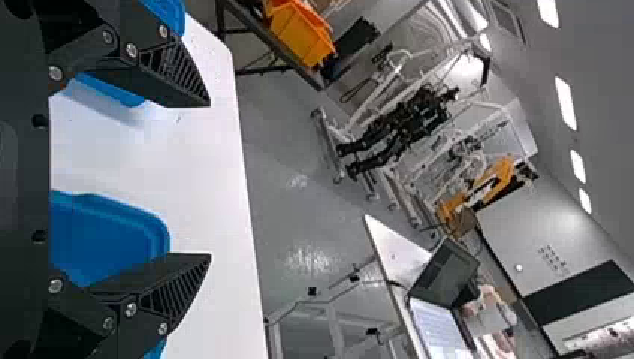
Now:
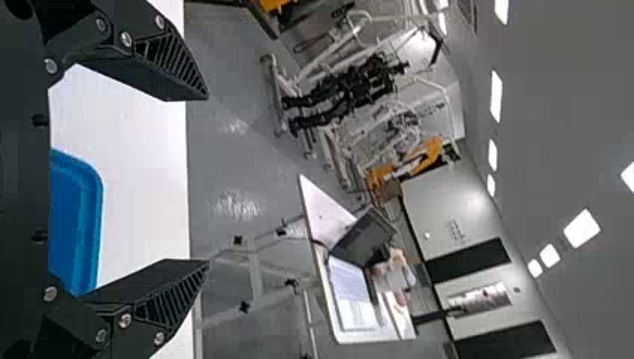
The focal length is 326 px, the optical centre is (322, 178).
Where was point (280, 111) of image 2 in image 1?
[336, 159]
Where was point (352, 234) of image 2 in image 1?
[430, 270]
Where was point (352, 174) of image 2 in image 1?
[420, 211]
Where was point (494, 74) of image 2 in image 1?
[557, 79]
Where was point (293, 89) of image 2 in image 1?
[346, 136]
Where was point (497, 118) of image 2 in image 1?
[572, 126]
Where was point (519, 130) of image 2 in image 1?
[604, 133]
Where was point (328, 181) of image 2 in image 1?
[396, 222]
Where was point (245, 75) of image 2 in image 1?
[299, 131]
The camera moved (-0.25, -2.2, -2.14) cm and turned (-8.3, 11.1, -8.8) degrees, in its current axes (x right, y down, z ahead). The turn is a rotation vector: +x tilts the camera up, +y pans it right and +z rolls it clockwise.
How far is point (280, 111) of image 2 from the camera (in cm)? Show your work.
In image 1: (336, 159)
Lens distortion: small
Corrected for the turn = (336, 159) rotated by (8.3, -11.1, 8.8) degrees = (279, 108)
Disparity in y = 108 - 111 = -3 px, too small to triangulate
Estimated depth ~ 328.5 cm
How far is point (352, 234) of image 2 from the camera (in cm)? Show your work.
In image 1: (430, 270)
Lens distortion: small
Corrected for the turn = (430, 270) rotated by (8.3, -11.1, 8.8) degrees = (351, 228)
Disparity in y = 228 - 234 = -6 px, too small to triangulate
Estimated depth ~ 112.9 cm
